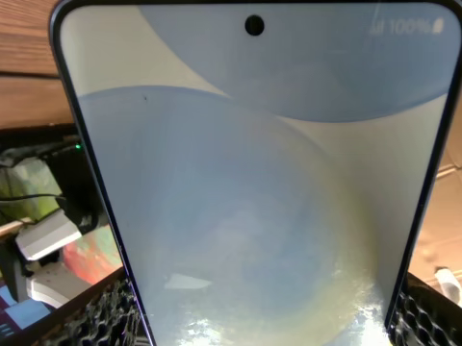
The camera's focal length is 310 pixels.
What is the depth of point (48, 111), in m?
0.400
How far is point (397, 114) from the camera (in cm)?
6.2
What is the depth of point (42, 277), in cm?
56.3
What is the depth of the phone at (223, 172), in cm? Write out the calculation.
Real size ~ 7.5 cm
Edges: (93, 172), (435, 172)
Size in the image = 435 - 93 = 342 px
Depth = focal length * real size / size in the image = 310 * 7.5 / 342 = 6.8 cm
